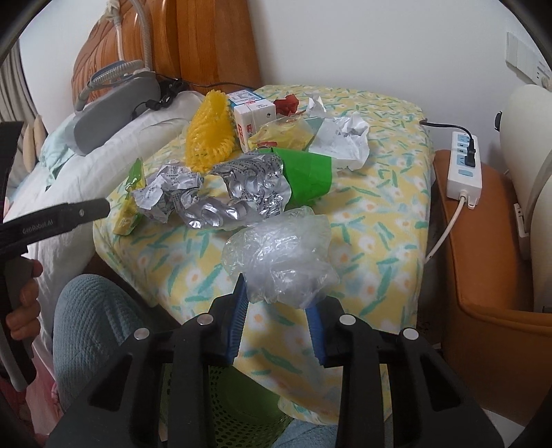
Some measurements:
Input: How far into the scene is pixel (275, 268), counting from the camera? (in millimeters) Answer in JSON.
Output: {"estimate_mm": 104}
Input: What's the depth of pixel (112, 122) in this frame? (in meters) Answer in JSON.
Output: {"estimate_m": 0.318}
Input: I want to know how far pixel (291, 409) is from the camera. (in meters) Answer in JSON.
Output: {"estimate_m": 0.169}
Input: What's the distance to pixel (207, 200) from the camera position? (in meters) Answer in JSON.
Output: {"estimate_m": 0.136}
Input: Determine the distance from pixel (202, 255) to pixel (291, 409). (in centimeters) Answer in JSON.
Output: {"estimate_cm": 19.3}
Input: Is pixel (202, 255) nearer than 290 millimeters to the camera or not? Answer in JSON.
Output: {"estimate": true}
